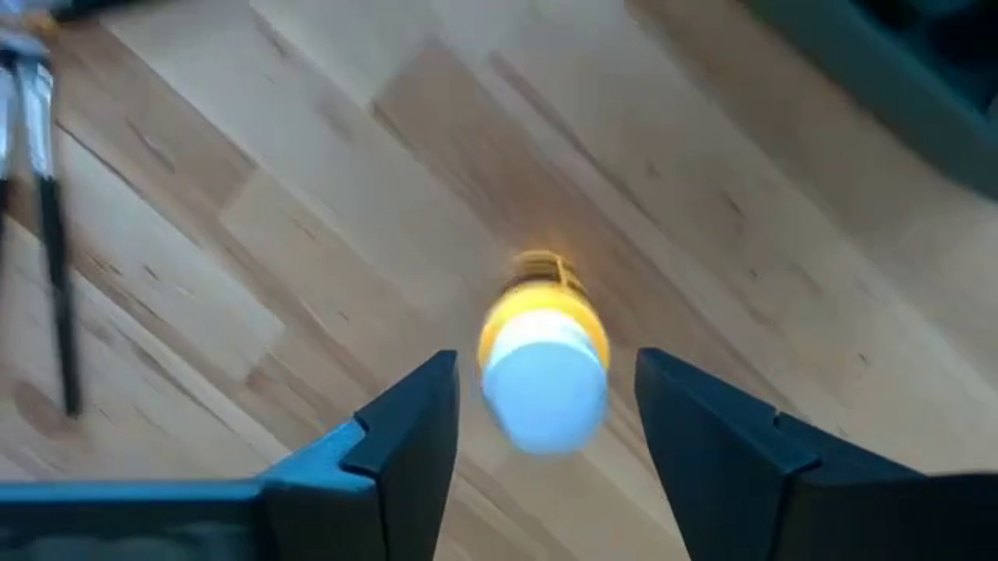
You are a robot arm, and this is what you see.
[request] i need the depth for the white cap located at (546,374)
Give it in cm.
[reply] Roughly 10.5 cm
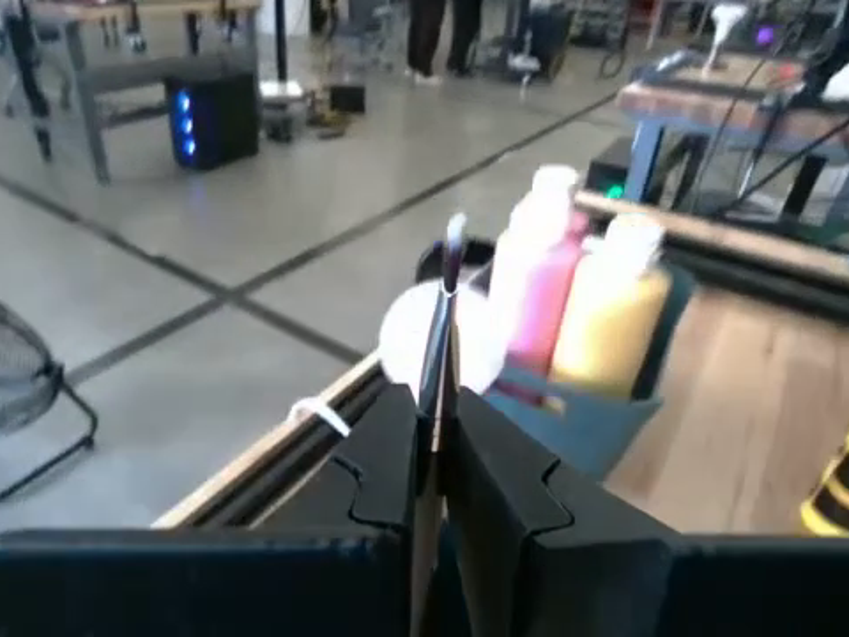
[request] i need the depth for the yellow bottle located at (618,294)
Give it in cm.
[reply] Roughly 30.6 cm
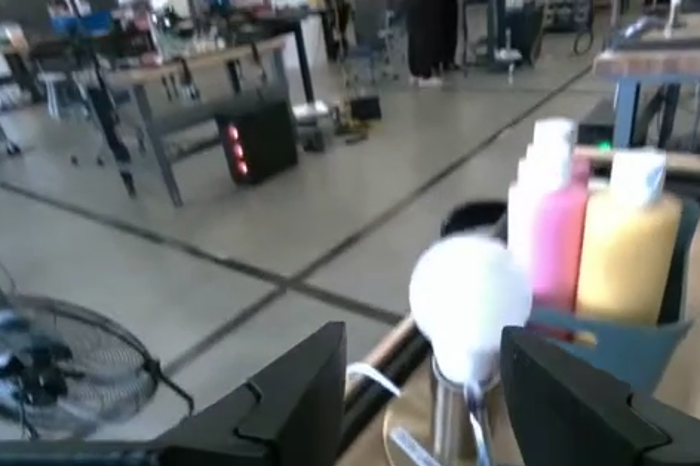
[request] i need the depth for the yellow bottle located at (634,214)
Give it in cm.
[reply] Roughly 26.5 cm
